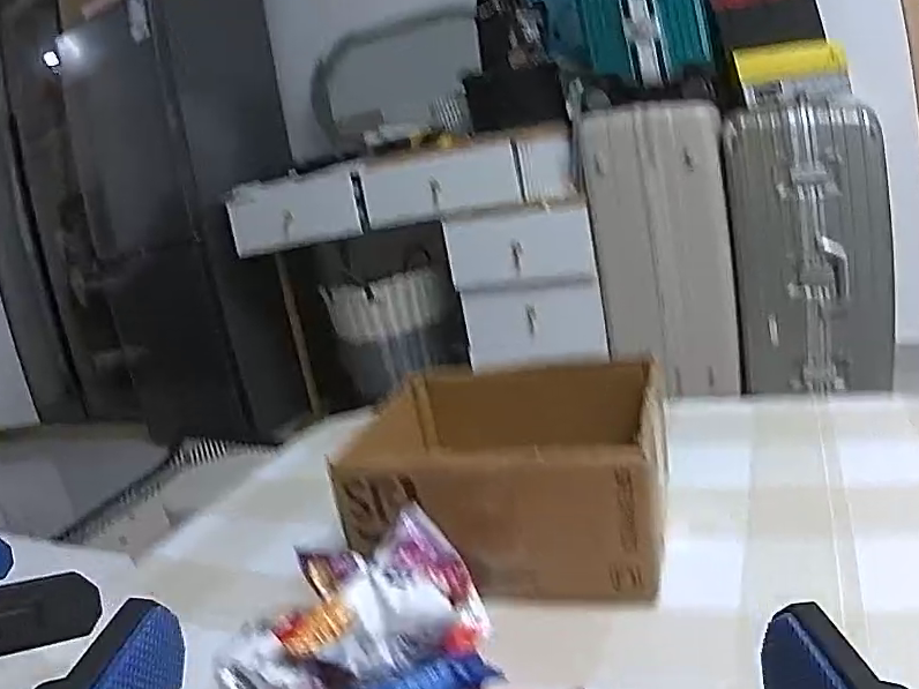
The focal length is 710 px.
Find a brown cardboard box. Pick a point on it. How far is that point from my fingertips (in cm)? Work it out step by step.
Where the fingertips would meet: pixel (475, 608), depth ~ 12.9 cm
Brown cardboard box: pixel (539, 470), depth ~ 39.1 cm
Forward = object depth - fingertip depth = 39.1 - 12.9 = 26.2 cm
Right of the fingertips ~ 3.8 cm
Down from the fingertips ~ -0.5 cm
Total distance = sqrt(forward**2 + right**2 + down**2) = sqrt(26.2**2 + 3.8**2 + (-0.5)**2) = 26.5 cm
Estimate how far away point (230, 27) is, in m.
1.910
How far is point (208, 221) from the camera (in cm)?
190.4
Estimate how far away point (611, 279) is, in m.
1.536
